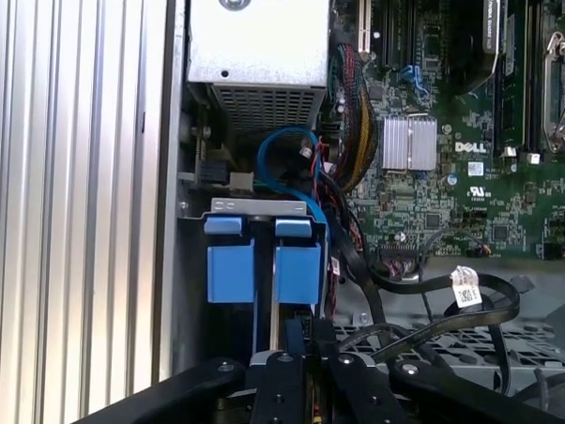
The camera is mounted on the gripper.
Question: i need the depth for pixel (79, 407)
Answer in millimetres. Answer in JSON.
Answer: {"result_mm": 320}

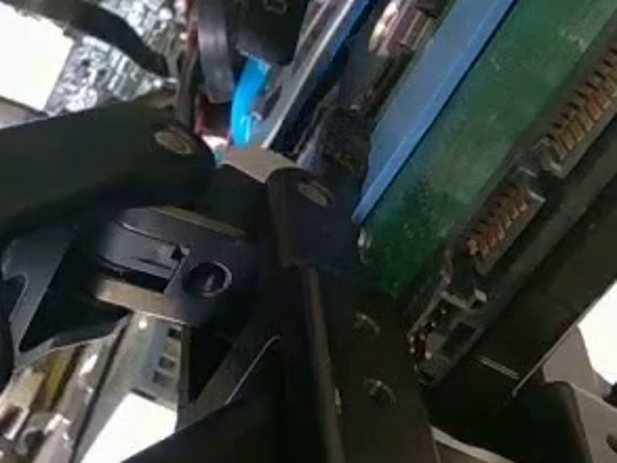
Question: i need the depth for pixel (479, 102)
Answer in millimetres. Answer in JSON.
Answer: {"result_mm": 112}

